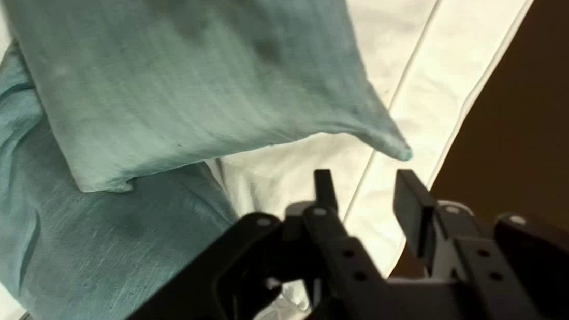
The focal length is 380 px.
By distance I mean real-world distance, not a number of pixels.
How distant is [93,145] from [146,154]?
0.181ft

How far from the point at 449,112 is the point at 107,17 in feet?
1.234

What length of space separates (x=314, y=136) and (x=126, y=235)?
22.4 centimetres

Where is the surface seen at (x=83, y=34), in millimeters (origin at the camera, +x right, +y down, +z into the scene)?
(-175, -109, 334)

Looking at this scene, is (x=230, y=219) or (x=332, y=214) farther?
(x=230, y=219)

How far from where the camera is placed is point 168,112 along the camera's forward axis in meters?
0.326

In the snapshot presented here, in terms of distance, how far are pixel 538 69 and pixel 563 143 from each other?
0.091m

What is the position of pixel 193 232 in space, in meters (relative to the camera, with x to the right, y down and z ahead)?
(-0.092, 0.074, 0.388)

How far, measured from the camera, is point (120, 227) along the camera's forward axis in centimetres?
39.9

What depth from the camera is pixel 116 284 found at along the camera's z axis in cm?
38.7

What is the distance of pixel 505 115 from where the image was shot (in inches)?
18.18

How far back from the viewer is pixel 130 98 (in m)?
0.336

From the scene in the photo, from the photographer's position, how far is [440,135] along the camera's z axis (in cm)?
46.4

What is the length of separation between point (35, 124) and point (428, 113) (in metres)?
0.476

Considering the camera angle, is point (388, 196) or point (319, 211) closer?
point (319, 211)

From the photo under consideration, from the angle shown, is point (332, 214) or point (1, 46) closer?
point (332, 214)

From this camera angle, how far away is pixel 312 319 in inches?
3.33

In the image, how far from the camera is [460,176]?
51.1 centimetres

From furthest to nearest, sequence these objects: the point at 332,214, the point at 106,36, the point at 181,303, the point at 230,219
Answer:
the point at 230,219, the point at 106,36, the point at 332,214, the point at 181,303

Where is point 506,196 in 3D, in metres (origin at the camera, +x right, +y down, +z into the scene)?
(0.286, 0.047, 0.483)

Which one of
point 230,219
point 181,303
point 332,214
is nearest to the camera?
point 181,303

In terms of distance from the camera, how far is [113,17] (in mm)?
313

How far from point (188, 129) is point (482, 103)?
1.175 ft
